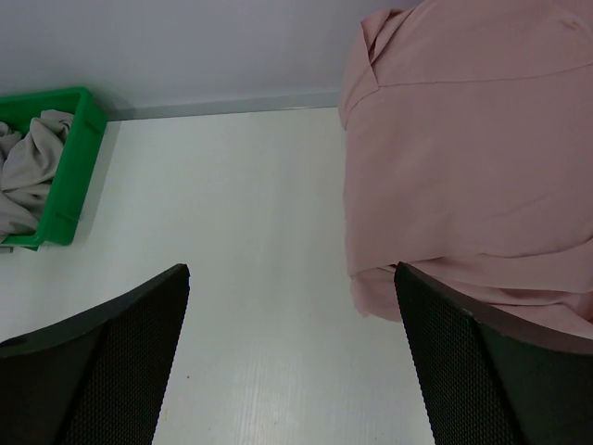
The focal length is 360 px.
Q: What is the depth gap between the gripper fingertips and the pink clothes located at (463, 167), along the approach direction only? Reply in plain English.
A: Along where the gripper points, the separation between its tips and the pink clothes located at (463, 167) is 4.5 inches.
Q: On which side, left or right, of the fingers is the pink clothes located at (463, 167)? Reply in plain English.
A: To reach the pink clothes located at (463, 167), the hand has to go right.
